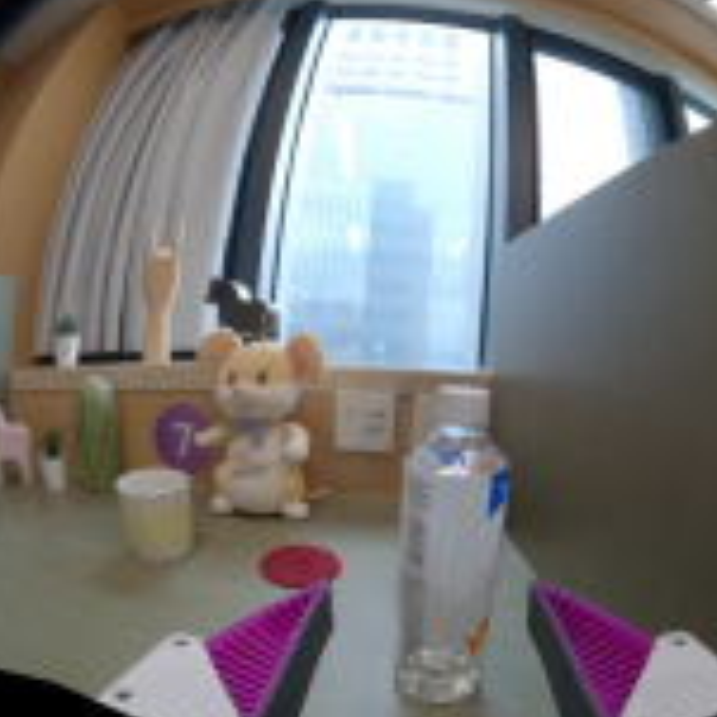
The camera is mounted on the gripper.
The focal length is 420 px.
What depth would a depth sensor at the camera report for the point at (334,453)?
63 centimeters
Is the separation between the point at (106,235) and the camera under 60 centimeters?
no
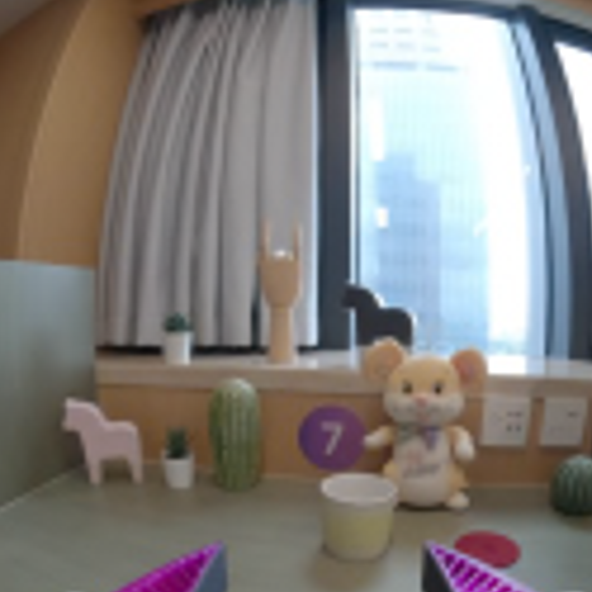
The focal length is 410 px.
What depth would a depth sensor at the camera report for the point at (243,499)?
60 centimeters
Is the separation between the point at (191,367) and the camera under 53 centimeters?
no
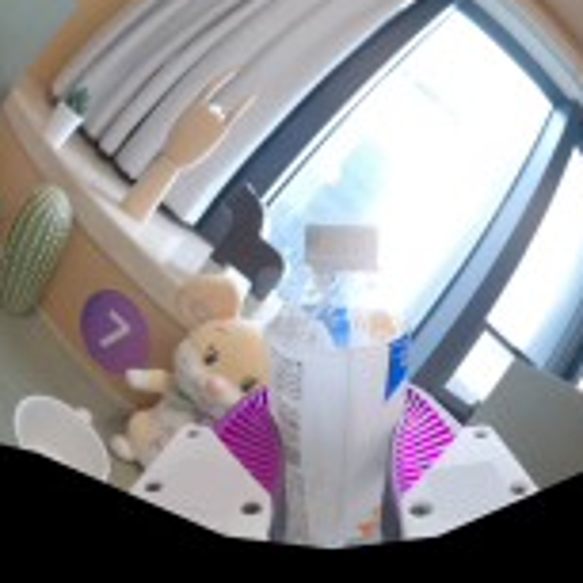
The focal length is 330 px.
What depth would a depth sensor at the camera report for the point at (440,146)?
103 centimeters
Is the separation between the point at (192,13) and the camera under 100 centimeters?
yes
